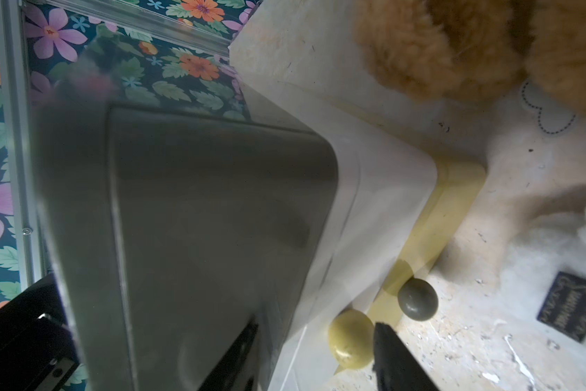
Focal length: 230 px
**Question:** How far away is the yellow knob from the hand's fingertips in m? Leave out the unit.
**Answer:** 0.043

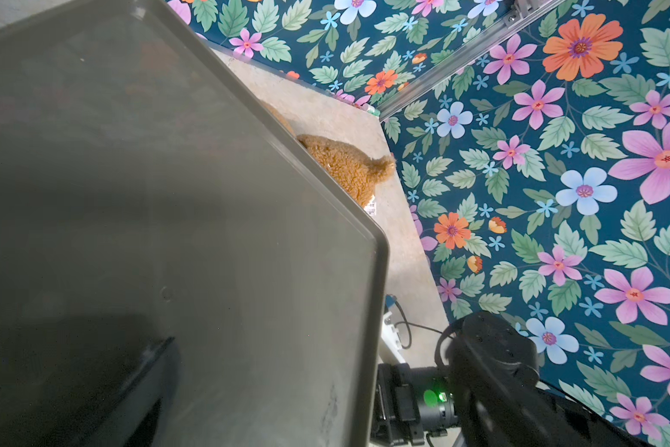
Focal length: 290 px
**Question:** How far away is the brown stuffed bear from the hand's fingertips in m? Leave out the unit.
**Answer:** 0.299

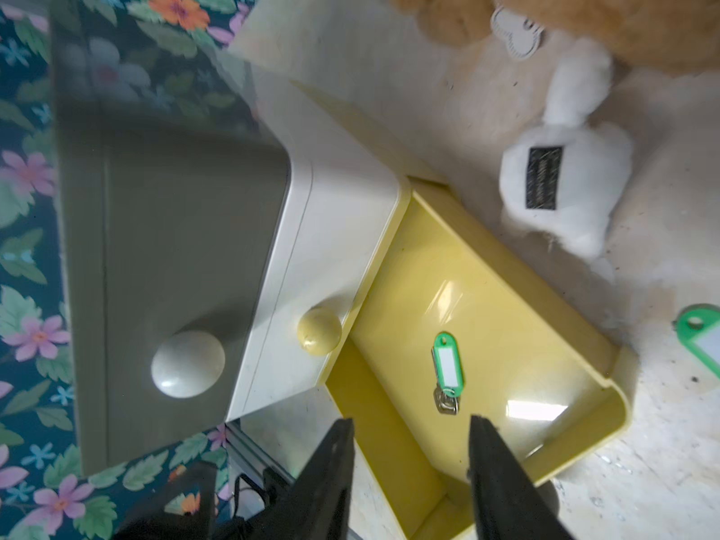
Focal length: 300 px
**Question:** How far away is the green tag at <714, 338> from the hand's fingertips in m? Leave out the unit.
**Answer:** 0.164

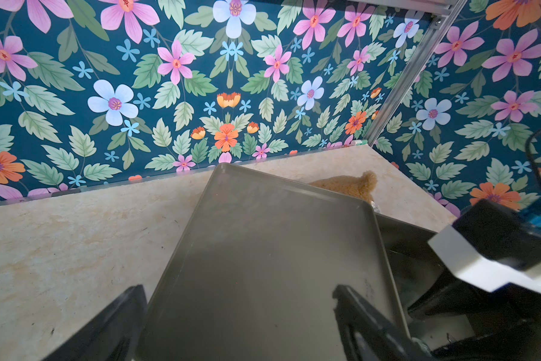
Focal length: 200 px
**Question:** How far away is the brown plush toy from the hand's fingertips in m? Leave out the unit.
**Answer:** 0.362

